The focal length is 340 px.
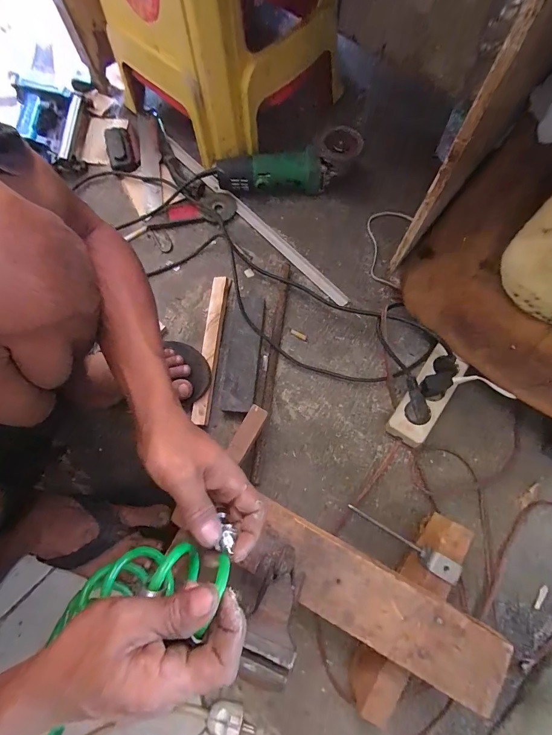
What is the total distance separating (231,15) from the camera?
18.28 inches

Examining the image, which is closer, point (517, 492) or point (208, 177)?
point (517, 492)

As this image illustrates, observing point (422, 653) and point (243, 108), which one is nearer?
point (422, 653)

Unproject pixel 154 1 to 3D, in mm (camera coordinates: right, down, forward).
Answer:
(-173, -524, 481)

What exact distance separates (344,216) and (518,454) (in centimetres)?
51.2

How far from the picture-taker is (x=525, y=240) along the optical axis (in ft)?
1.27

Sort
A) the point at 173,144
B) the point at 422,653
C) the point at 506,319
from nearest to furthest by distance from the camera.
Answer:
the point at 422,653
the point at 506,319
the point at 173,144

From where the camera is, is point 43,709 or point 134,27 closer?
point 43,709

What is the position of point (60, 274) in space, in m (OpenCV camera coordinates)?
(-0.130, -0.056, 0.202)

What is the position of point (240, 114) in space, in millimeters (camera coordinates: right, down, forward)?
(-61, -428, 568)

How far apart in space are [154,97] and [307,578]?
93.6 centimetres

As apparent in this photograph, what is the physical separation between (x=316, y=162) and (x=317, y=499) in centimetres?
58.0

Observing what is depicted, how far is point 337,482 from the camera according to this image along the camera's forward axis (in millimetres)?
526

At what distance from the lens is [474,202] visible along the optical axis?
0.46 meters

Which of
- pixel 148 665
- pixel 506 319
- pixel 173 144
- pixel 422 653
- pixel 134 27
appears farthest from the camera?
pixel 173 144

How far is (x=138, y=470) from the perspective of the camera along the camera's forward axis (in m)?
0.56

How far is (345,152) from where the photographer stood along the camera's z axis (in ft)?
1.97

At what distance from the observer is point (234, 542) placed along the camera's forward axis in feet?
0.91

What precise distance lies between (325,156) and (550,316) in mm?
442

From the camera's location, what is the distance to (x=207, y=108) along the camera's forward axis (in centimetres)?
57.3

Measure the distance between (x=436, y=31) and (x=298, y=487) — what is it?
0.81m

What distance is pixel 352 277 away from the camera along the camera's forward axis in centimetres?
62.3

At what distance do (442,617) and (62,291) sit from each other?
49.0cm
